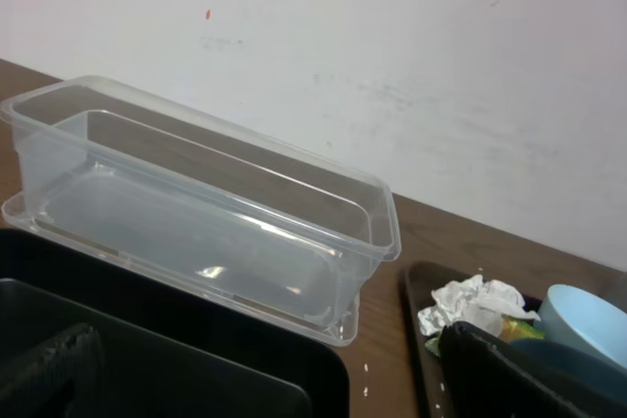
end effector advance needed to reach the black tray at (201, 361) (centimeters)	12.3
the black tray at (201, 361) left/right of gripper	left
